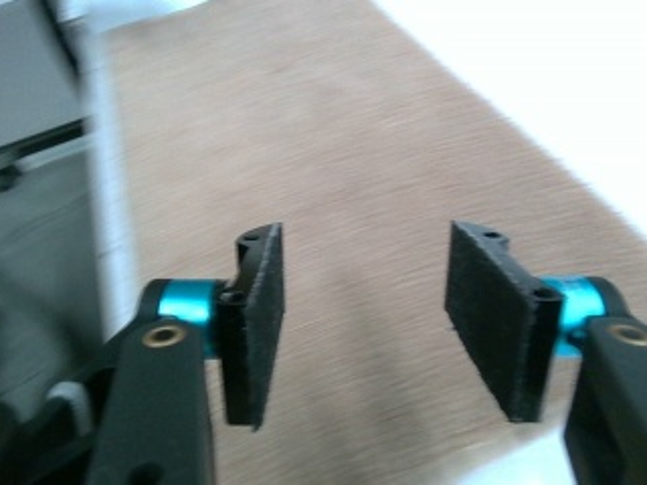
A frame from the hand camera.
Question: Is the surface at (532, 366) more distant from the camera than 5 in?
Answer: No

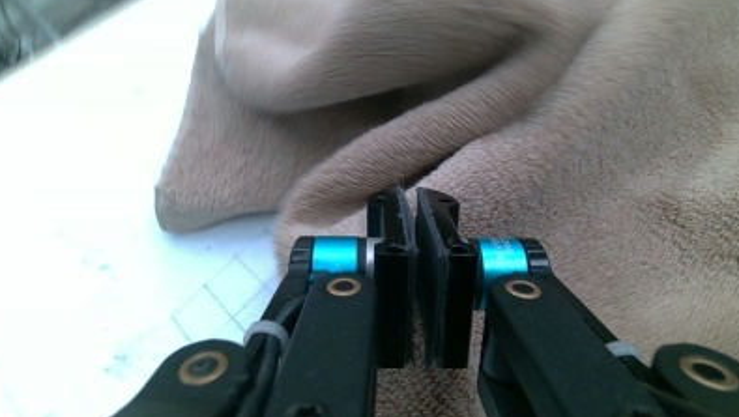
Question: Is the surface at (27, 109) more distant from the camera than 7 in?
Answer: Yes

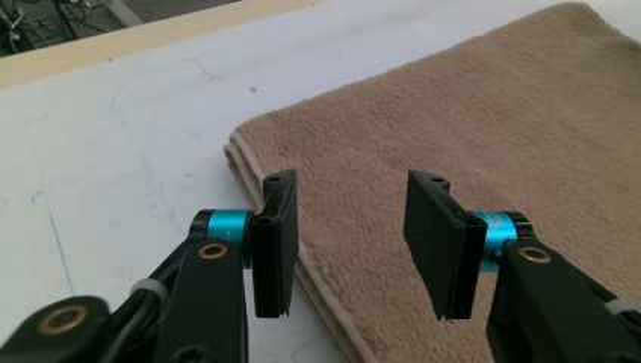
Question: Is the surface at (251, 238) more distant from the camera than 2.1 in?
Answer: Yes

